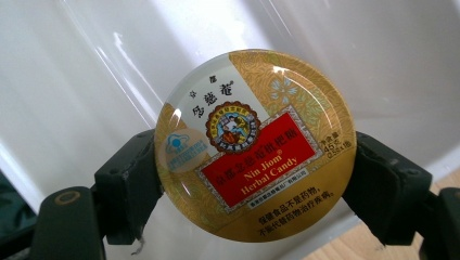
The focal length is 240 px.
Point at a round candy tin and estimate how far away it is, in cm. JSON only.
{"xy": [256, 138], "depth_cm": 7.0}
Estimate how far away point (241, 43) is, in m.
0.20
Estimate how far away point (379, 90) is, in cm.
21.1
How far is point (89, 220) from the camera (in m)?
0.06
